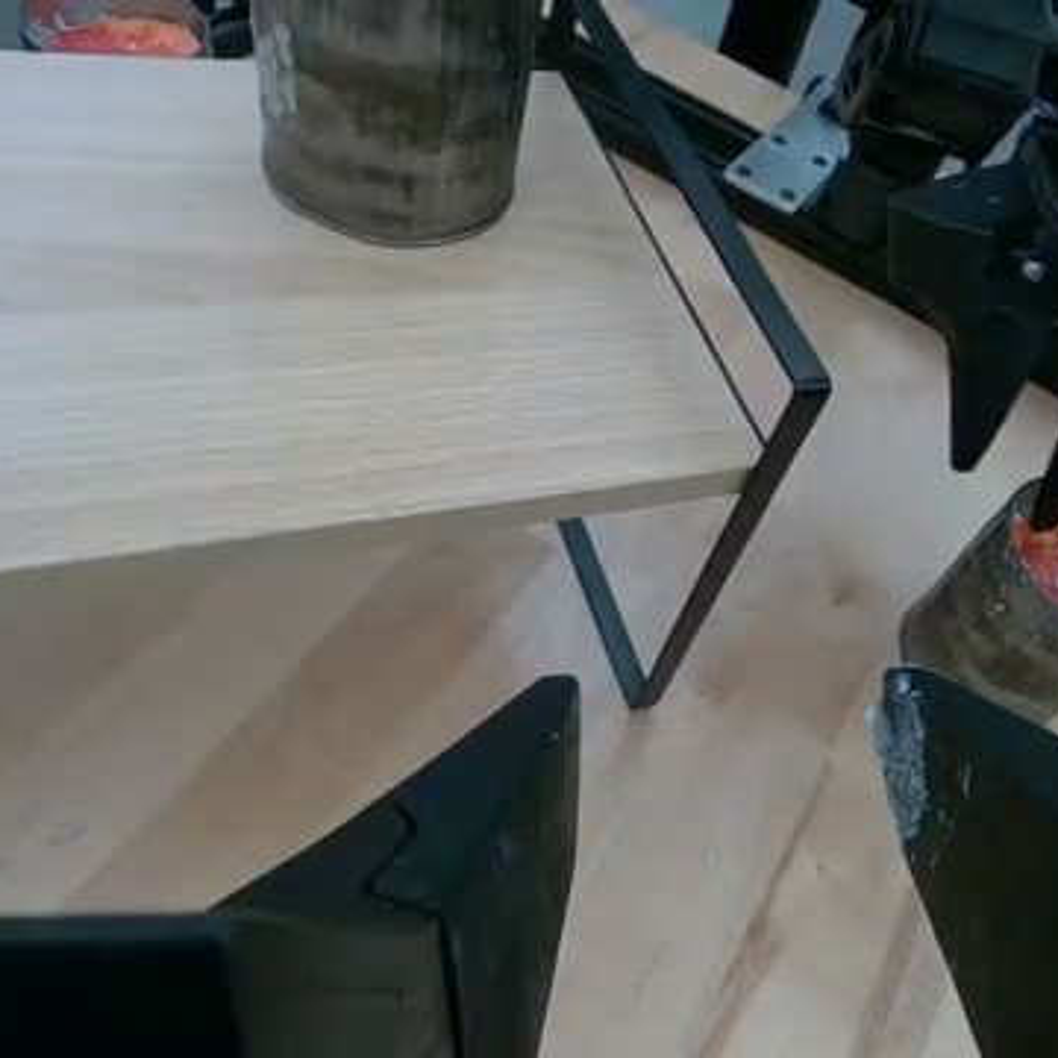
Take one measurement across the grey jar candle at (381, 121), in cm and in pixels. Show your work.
Real size ≈ 7.1 cm
Endpoints: (265, 121), (521, 121)
Size in pixels = 521 − 265 = 256 px
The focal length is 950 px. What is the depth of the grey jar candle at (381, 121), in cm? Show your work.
Depth = focal length × real size ÷ size in pixels = 950 × 7.1 ÷ 256 = 26.3 cm
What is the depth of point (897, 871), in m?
0.36
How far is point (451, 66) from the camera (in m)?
0.24
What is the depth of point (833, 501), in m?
0.47
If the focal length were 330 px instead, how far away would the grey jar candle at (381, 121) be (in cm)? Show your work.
Depth = focal length × real size ÷ size in pixels = 330 × 7.1 ÷ 256 = 9.2 cm
